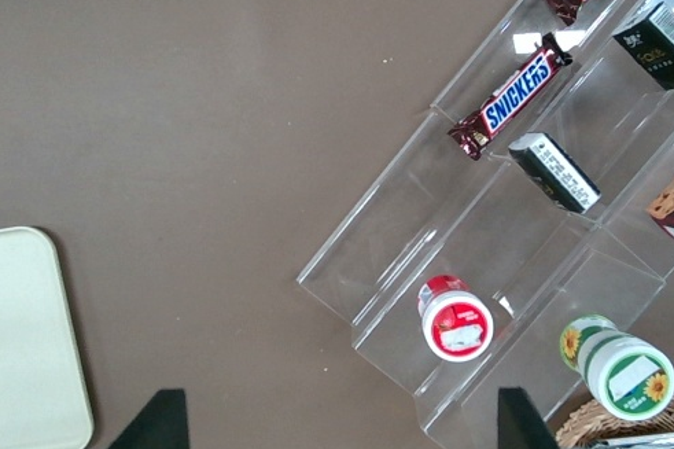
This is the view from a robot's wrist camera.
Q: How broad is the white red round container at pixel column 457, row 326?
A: 5.0 cm.
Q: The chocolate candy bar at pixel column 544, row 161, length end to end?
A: 7.7 cm.
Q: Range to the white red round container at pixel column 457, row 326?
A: 39.7 cm.
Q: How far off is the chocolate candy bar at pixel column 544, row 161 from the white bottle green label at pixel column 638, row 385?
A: 17.1 cm.
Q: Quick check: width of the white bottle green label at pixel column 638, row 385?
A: 4.2 cm.
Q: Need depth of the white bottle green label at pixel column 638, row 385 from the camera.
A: 36.8 cm.
